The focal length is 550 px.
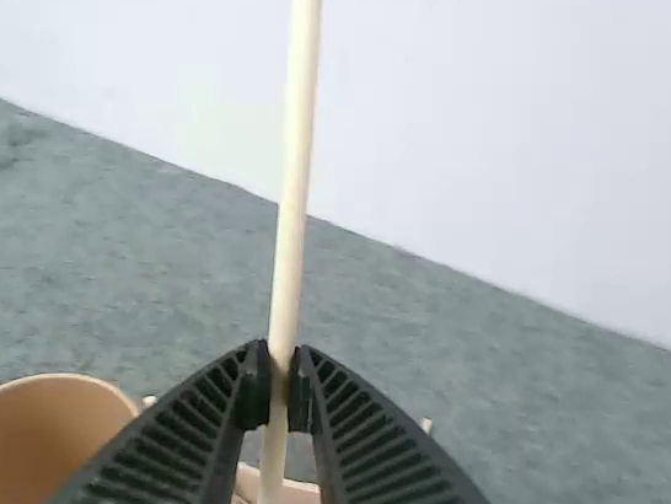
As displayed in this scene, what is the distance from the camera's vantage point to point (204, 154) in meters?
0.622

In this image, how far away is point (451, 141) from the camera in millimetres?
497

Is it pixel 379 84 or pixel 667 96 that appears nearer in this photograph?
pixel 667 96

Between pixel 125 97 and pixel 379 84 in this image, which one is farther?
pixel 125 97

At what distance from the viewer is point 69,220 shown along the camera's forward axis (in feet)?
1.745

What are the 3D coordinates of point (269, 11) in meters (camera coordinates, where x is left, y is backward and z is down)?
(0.058, -0.490, -0.210)

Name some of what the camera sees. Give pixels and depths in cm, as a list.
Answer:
- white wall [510,113]: 46.2 cm

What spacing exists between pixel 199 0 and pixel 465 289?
1.191ft

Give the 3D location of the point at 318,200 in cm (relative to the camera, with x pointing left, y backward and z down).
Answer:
(1.8, -59.5, -5.5)

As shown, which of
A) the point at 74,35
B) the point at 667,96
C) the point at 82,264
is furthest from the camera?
the point at 74,35

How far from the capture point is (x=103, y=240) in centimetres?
51.5

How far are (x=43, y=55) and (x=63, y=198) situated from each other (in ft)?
0.643

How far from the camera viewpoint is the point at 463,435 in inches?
16.41

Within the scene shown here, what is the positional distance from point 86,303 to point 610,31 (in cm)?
45.2

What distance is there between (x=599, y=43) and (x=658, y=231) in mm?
165

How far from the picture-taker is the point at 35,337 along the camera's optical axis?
434 mm

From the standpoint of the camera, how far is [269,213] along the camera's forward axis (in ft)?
1.866

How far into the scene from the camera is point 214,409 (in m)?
0.105
